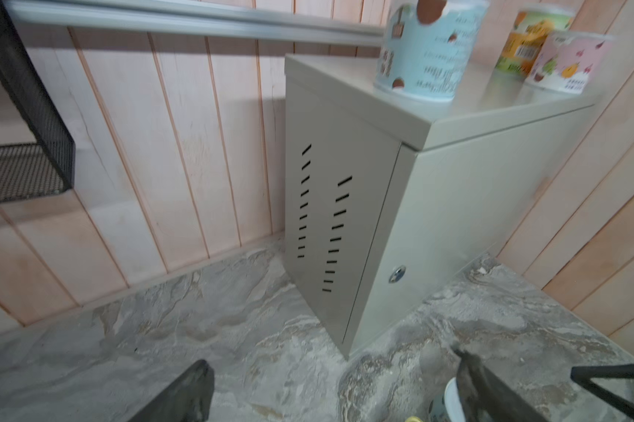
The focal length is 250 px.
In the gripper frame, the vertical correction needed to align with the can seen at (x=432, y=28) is 0.127 metres up.
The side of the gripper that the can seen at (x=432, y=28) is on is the right.
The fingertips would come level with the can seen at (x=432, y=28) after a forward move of 0.151 metres.
